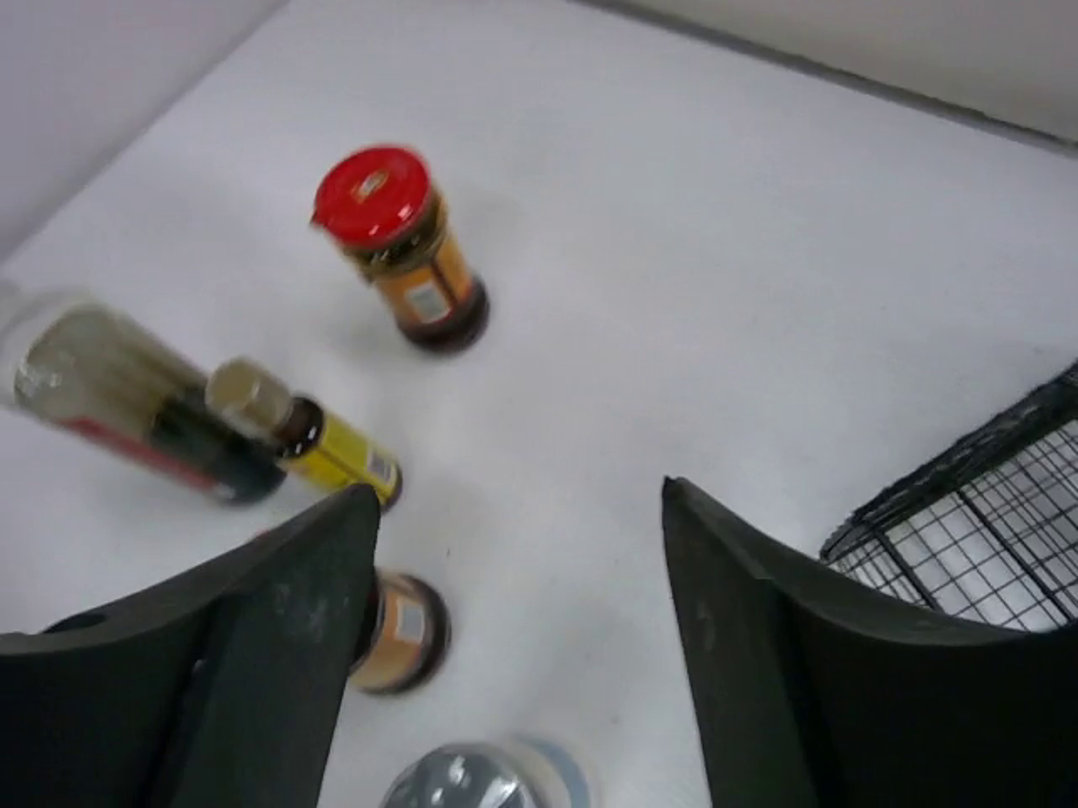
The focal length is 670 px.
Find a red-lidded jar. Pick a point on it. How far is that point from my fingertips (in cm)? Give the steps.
Where the fingertips would meet: at (518, 495), depth ≈ 14.9 cm
Red-lidded jar: at (379, 206), depth ≈ 34.4 cm
Forward = object depth − fingertip depth = 34.4 − 14.9 = 19.5 cm
Right of the fingertips ≈ -7.9 cm
Down from the fingertips ≈ -12.4 cm
Distance = √(forward² + right² + down²) = √(19.5² + (-7.9)² + (-12.4)²) = 24.4 cm
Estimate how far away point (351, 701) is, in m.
0.375
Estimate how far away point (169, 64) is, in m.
0.630
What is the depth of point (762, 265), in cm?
44.3
